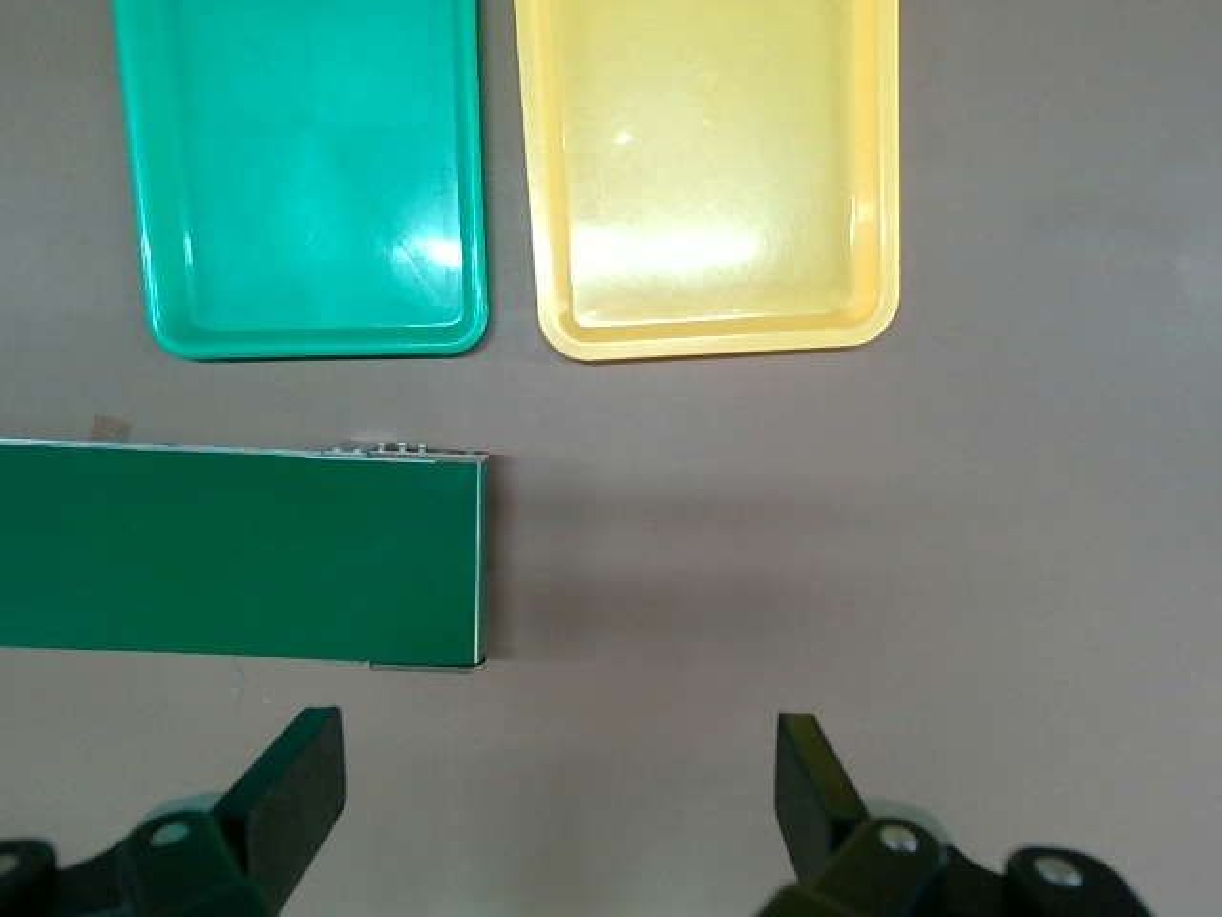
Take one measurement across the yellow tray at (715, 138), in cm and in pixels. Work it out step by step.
True size ≈ 26.6 cm
Opposite edges: (529, 180), (898, 180)
Size in pixels = 898 - 529 = 369 px
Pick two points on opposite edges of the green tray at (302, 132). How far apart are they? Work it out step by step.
True size ≈ 25.0 cm
Opposite edges: (134, 180), (479, 173)
Size in pixels = √((479 - 134)² + (180 - 173)²) = 345 px
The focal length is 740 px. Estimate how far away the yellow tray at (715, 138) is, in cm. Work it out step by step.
Distance from the camera = focal length · true size / size in pixels = 740 · 26.6 / 369 = 53.3 cm
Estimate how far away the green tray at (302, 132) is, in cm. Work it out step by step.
Distance from the camera = focal length · true size / size in pixels = 740 · 25.0 / 345 = 53.6 cm
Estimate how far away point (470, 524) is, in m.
0.52
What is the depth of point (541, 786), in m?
0.62
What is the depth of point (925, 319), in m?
0.56
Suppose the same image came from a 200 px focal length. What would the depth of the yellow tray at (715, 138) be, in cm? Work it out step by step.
Distance from the camera = focal length · true size / size in pixels = 200 · 26.6 / 369 = 14.4 cm
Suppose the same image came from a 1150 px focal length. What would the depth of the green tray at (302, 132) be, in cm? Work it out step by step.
Distance from the camera = focal length · true size / size in pixels = 1150 · 25.0 / 345 = 83.3 cm
